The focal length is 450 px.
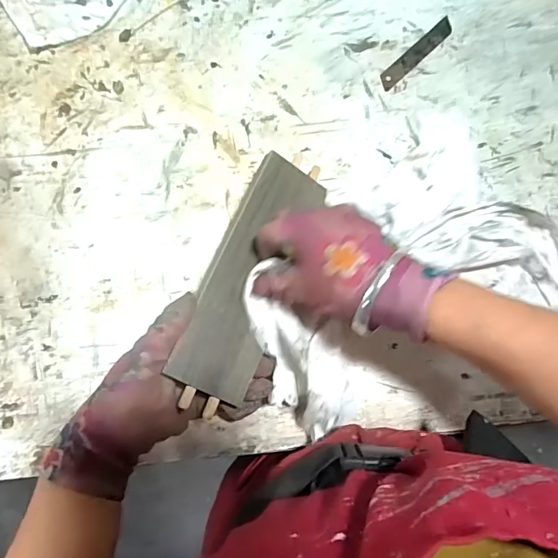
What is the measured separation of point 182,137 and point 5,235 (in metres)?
0.182

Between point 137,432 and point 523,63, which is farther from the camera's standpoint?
point 523,63

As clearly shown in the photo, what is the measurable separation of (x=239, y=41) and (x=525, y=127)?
0.966 ft

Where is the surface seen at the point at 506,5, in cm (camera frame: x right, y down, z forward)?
(23.8, -28.6, 46.4)

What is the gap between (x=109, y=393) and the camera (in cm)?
30.5

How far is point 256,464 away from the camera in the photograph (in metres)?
0.417

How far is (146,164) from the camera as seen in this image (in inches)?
16.37

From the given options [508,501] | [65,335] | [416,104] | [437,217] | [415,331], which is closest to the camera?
[508,501]

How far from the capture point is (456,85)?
443 millimetres

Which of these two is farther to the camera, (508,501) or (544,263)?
(544,263)

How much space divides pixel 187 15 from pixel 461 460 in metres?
0.453

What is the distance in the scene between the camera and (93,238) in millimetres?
405

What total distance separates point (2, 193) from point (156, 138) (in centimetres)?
14.7

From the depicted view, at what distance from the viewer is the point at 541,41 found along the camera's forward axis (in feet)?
1.493

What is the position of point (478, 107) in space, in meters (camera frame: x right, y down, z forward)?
(0.198, -0.170, 0.440)

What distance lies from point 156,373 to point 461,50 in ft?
1.395

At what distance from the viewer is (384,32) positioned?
449mm

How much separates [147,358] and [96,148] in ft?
0.727

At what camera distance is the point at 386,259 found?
28.4 cm

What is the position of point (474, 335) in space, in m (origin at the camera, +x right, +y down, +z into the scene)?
(0.113, 0.033, 0.256)

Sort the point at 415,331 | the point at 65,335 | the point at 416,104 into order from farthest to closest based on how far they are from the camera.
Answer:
the point at 416,104 > the point at 65,335 > the point at 415,331

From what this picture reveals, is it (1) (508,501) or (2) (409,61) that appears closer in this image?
(1) (508,501)

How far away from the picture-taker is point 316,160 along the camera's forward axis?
420 mm
